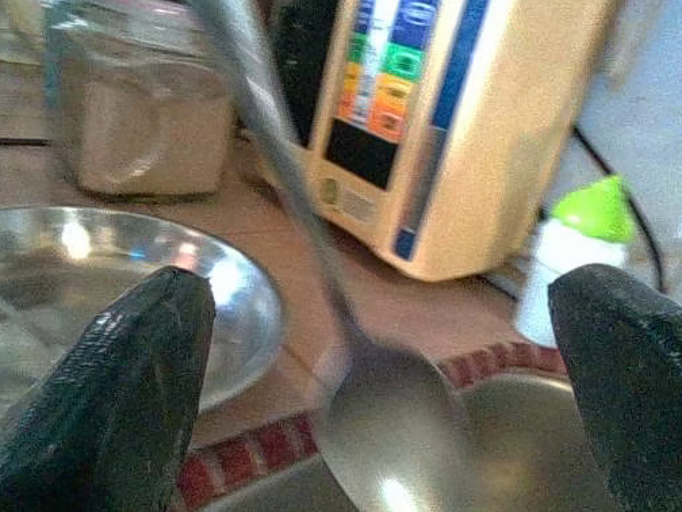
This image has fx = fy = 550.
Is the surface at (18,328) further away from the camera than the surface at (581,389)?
yes
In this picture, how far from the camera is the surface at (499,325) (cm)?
37.3
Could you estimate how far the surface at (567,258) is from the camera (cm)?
33.4
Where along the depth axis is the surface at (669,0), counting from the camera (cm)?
37.3
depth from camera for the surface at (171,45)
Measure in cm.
35.7
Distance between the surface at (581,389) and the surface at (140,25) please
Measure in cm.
35.6
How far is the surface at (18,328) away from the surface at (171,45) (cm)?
20.5
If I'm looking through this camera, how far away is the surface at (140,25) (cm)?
35.2
